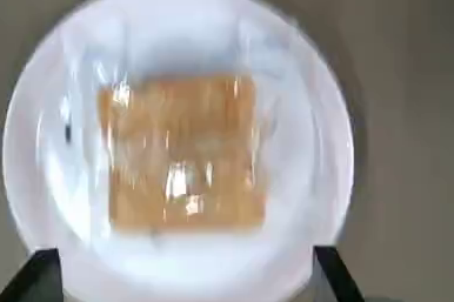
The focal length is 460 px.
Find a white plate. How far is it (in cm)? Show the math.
Pixel: (179, 276)
Edge pixels: (80, 301), (276, 10)
Size in the image = √((276 − 80)² + (301 − 10)²) = 351 px
Real size ≈ 18.9 cm
Distance = focal length × real size / size in the image = 460 × 18.9 / 351 = 24.8 cm
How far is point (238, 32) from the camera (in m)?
0.240
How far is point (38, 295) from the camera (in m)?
0.126
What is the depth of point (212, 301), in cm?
25.1
